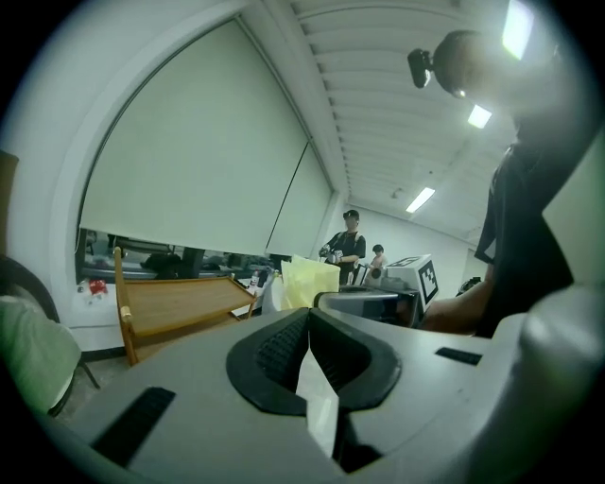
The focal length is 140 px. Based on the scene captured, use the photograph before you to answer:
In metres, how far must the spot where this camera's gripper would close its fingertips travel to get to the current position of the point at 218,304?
0.684

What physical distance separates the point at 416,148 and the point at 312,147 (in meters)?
1.555

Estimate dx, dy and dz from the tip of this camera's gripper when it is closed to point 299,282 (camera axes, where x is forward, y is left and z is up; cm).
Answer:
(3.0, 1.4, 1.0)

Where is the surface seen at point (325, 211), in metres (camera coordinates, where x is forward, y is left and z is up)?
(3.420, -0.501, 0.688)

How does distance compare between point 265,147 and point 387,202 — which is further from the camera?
point 387,202

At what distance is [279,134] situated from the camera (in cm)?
132.1

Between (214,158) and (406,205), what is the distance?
3.933 m

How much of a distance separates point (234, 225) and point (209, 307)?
84.7cm

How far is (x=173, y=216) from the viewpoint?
731 mm

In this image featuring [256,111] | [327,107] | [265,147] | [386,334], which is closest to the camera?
[386,334]

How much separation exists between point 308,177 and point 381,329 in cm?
236.8

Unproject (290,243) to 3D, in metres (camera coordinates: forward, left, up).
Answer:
(2.313, 0.234, -0.064)

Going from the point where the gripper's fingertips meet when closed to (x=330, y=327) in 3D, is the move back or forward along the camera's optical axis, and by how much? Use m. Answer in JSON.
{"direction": "back", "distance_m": 0.026}

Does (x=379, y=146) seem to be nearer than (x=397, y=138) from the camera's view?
No

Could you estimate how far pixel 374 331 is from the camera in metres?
0.069

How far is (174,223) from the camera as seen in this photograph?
74.8cm

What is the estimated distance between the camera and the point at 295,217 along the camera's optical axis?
7.206 feet

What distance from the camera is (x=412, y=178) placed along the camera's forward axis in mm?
2146

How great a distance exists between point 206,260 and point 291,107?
219.2 cm

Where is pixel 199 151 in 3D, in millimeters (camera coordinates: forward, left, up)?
(746, 710, 594)

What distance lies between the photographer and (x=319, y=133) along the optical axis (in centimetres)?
171.3

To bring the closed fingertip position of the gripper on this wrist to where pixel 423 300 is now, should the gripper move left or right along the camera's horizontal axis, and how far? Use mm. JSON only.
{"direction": "right", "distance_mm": 151}

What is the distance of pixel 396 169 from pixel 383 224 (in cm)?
180.3

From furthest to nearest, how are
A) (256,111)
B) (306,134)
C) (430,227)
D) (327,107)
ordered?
(430,227) → (306,134) → (327,107) → (256,111)

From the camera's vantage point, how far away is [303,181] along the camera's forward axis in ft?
6.865

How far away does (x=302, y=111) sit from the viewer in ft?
4.592

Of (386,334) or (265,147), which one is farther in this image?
(265,147)
